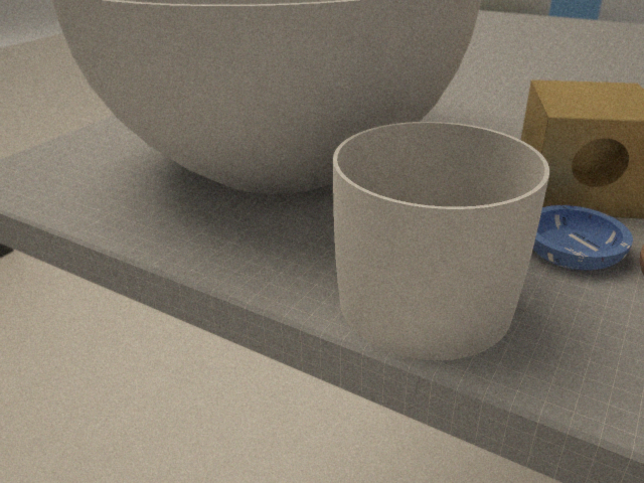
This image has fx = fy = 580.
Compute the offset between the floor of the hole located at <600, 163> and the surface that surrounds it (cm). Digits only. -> 2.1
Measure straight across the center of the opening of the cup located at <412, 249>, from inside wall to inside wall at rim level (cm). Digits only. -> 8.4
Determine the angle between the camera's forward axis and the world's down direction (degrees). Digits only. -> 58
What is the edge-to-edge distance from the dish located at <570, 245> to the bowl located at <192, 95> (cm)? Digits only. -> 8.3
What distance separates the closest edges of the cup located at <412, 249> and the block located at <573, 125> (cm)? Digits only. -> 7.2
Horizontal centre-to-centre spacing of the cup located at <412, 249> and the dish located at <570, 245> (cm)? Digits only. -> 9.7
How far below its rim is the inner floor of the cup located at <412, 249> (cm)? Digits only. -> 6.9
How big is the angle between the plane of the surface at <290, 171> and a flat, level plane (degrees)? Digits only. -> 46
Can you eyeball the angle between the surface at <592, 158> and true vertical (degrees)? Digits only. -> 0
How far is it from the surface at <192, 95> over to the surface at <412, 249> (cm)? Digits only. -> 13.4
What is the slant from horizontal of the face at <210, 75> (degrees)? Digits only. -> 82
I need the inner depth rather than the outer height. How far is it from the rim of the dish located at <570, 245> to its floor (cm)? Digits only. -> 1.0
